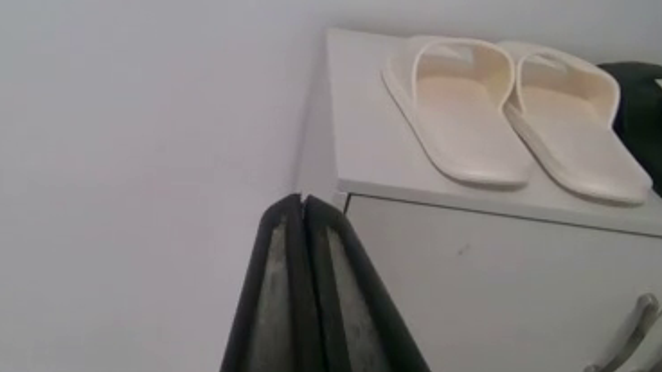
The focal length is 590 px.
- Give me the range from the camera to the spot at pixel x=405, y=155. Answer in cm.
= 35.3
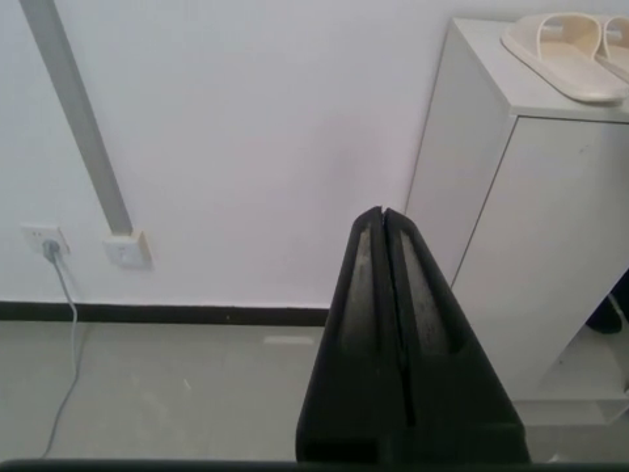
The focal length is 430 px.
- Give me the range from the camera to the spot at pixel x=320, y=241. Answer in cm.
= 77.2
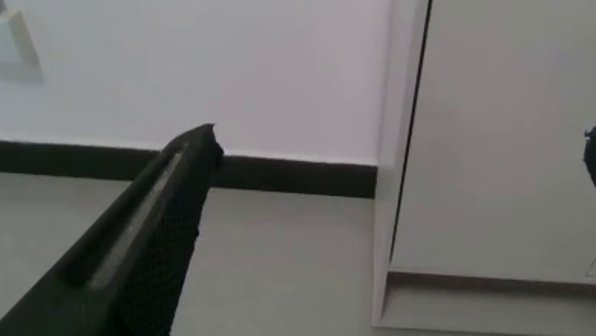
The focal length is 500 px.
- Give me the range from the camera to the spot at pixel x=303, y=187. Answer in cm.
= 73.8
